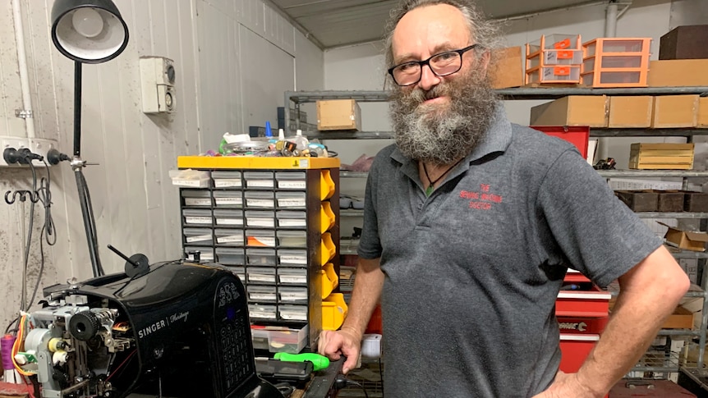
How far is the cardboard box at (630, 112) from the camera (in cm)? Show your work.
Opposite edges: (608, 112), (651, 112)
Actual span ≈ 25.7 cm
Span in the image = 651 - 608 = 43 px
Focal length ≈ 410 px
Distance = focal length × actual span / span in the image = 410 × 25.7 / 43 = 245.0 cm
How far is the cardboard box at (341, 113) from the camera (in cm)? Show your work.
Opposite edges: (316, 114), (360, 114)
Actual span ≈ 26.1 cm
Span in the image = 360 - 316 = 44 px
Distance = focal length × actual span / span in the image = 410 × 26.1 / 44 = 243.2 cm
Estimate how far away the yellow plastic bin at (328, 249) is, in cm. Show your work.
Opposite edges: (324, 233), (324, 264)
Actual span ≈ 11.7 cm
Span in the image = 264 - 233 = 31 px
Distance = focal length × actual span / span in the image = 410 × 11.7 / 31 = 154.7 cm
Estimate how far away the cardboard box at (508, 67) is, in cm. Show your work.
Opposite edges: (508, 47), (508, 88)
Actual span ≈ 25.4 cm
Span in the image = 88 - 47 = 41 px
Distance = focal length × actual span / span in the image = 410 × 25.4 / 41 = 254.0 cm
